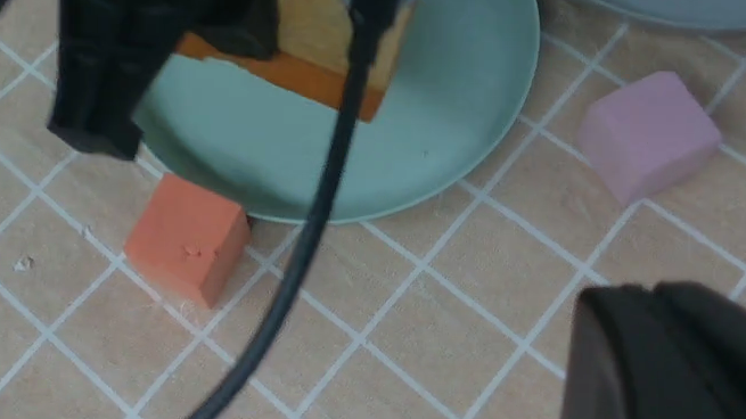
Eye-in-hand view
The true width of the pink block is 1.8 inches.
The estimated depth of the mint-green plate from the camera is 17.6 inches.
